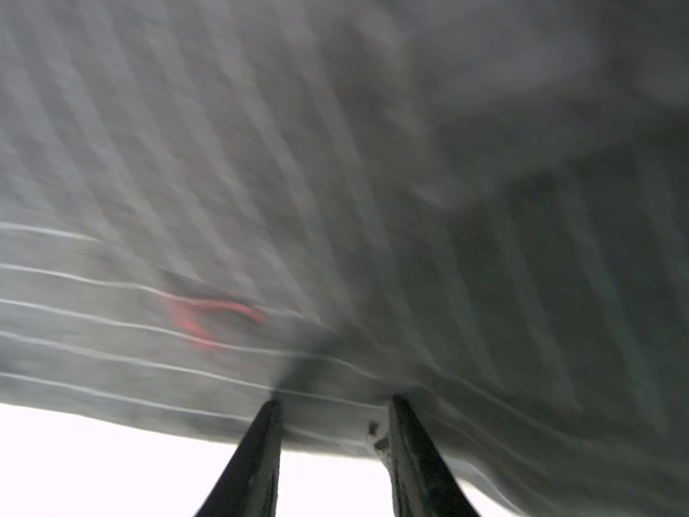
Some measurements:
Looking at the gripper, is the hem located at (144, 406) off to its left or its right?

left

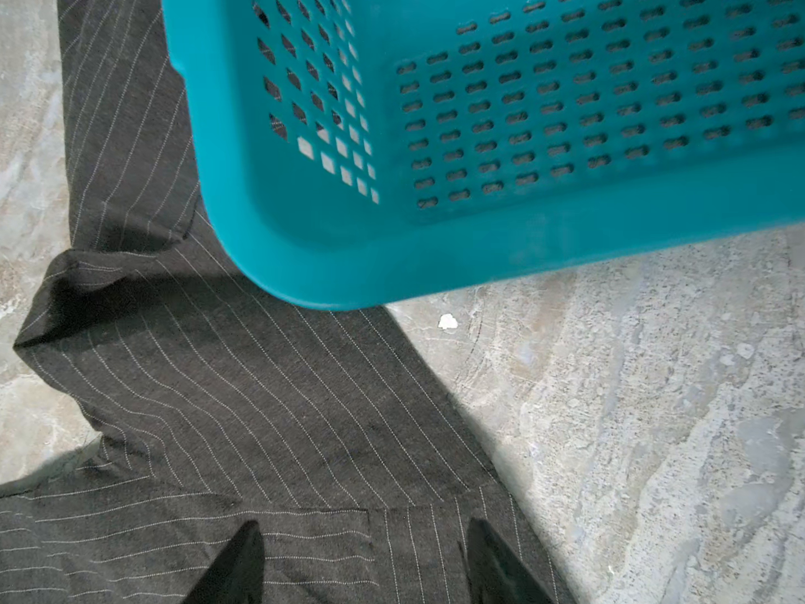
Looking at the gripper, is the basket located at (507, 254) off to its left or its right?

right

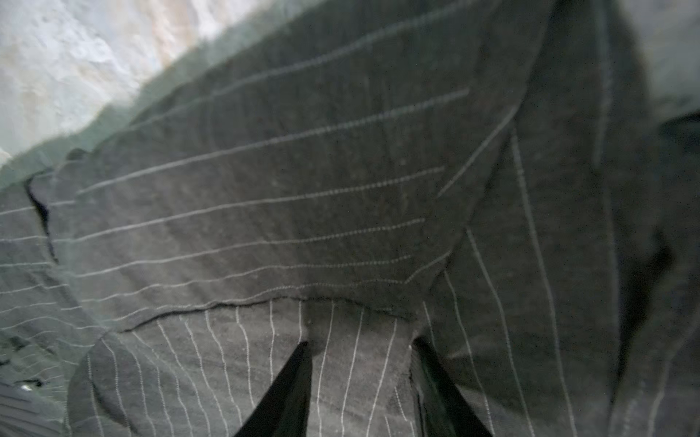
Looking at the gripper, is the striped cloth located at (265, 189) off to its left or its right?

left

